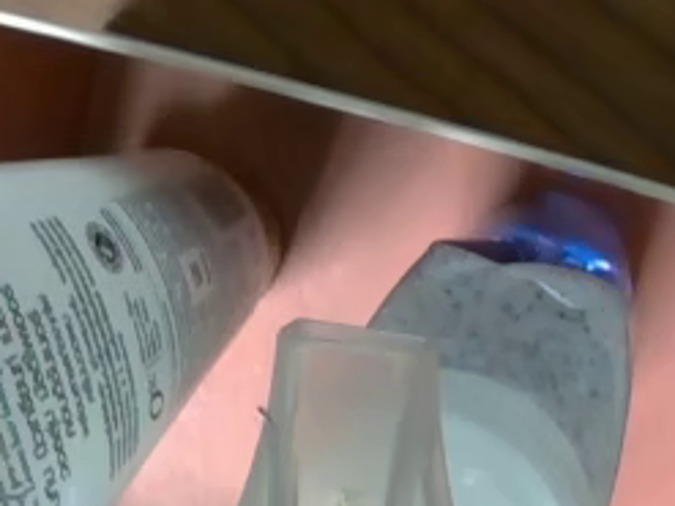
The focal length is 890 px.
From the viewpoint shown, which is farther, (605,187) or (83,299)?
(605,187)

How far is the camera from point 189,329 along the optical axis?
0.159 m

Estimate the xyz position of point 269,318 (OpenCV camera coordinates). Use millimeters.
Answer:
(-19, 18, 243)

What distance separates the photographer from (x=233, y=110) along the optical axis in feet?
0.767

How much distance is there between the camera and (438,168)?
0.231 metres

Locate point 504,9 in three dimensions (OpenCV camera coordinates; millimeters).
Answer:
(42, -61, 225)

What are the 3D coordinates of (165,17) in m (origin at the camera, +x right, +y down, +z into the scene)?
(-0.045, -0.061, 0.233)

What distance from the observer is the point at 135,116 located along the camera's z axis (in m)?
0.237

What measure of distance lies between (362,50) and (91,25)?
71 millimetres

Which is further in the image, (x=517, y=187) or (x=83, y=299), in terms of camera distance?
(x=517, y=187)

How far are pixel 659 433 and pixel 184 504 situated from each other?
0.136m

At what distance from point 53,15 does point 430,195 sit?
110 mm

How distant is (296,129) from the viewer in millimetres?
233

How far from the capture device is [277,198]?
23.7cm

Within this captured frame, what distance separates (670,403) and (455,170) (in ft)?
0.280

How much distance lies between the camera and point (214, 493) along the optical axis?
0.254 metres

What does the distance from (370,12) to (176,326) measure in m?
0.112

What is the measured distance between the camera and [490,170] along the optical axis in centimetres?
23.1

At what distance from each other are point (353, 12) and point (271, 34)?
0.022 meters

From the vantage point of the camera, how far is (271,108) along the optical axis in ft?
0.764
